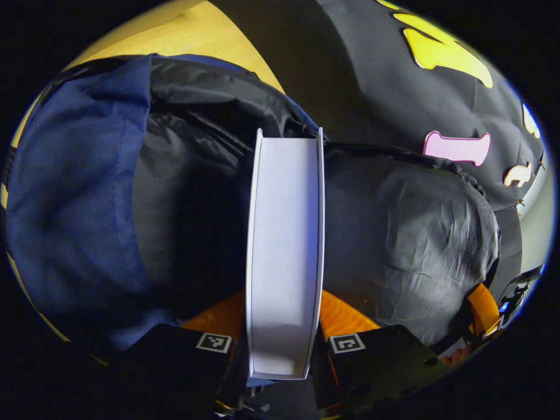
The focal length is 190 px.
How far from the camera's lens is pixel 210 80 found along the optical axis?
0.093m

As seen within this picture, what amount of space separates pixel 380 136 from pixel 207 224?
50.2 centimetres

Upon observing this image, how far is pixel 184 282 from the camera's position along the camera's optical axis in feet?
0.388

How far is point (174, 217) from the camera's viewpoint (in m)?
0.119

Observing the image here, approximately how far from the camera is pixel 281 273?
0.284 feet

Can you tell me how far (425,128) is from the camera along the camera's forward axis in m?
0.316

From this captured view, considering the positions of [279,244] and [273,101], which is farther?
[273,101]

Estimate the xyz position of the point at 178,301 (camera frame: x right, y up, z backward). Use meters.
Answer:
(-0.079, -0.079, -0.110)

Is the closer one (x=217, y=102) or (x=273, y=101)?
(x=217, y=102)

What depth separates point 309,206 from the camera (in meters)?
0.092

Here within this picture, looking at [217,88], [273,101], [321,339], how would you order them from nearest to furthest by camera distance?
[321,339] → [217,88] → [273,101]

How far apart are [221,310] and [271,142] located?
0.120m

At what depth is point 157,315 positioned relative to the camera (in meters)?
0.091

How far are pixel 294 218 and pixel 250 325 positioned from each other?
0.070 meters

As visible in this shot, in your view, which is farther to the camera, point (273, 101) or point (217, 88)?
point (273, 101)

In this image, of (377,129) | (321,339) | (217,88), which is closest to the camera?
(321,339)

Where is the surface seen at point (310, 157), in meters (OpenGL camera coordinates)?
(0.017, 0.033, -0.099)

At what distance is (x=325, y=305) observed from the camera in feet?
0.337

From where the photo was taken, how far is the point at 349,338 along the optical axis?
0.193 ft

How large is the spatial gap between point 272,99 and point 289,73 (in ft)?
0.991

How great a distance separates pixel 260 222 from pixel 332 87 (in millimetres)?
410

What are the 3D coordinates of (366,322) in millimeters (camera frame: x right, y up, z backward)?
(48, -72, -77)

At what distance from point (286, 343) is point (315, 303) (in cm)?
3.4
